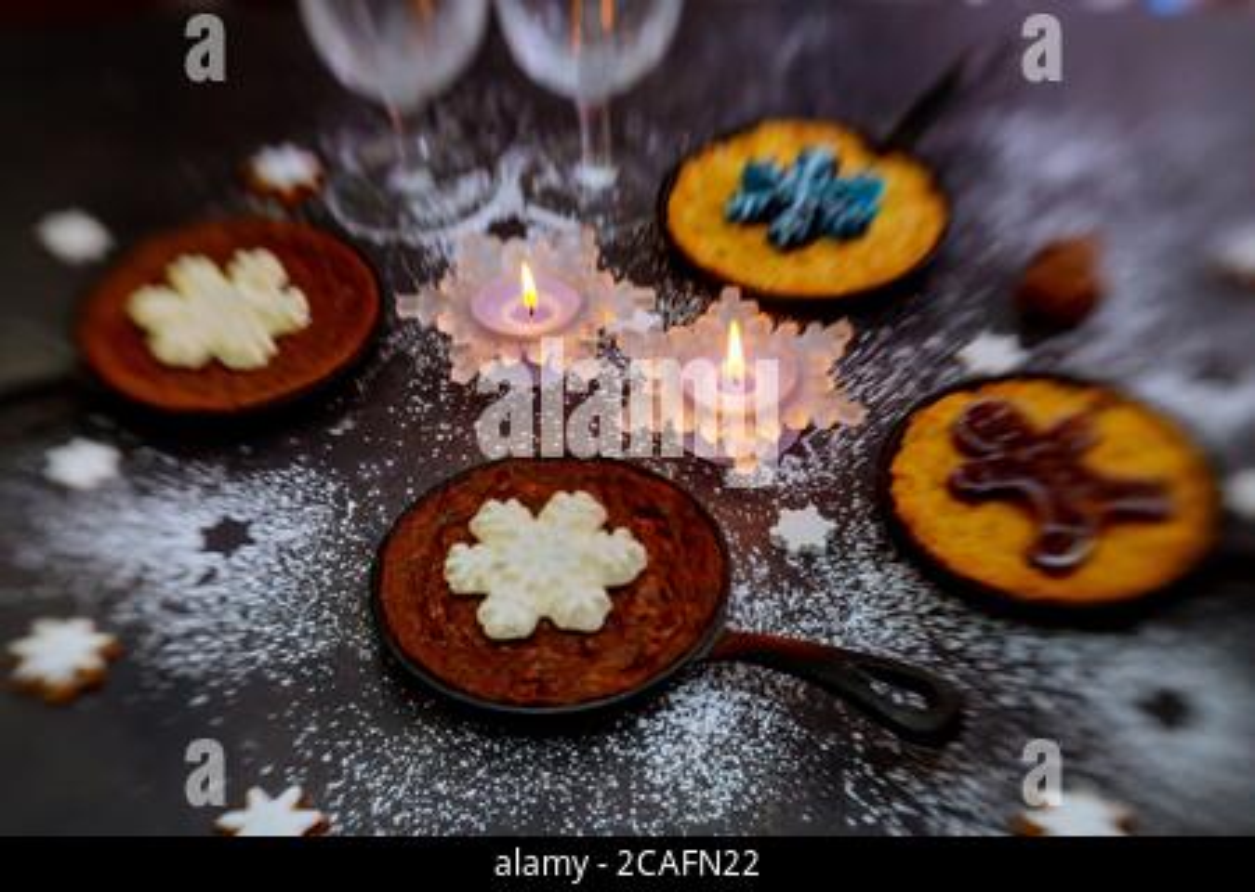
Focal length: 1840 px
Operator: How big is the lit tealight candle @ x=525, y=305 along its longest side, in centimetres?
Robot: Looks like 4.0 centimetres.
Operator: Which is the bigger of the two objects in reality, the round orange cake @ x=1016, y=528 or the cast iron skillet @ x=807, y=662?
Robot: Probably the cast iron skillet.
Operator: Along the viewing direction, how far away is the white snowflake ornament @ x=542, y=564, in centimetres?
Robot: The white snowflake ornament @ x=542, y=564 sits about 58.0 centimetres away.
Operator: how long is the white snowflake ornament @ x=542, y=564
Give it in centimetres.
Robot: I'd say 6.4 centimetres.
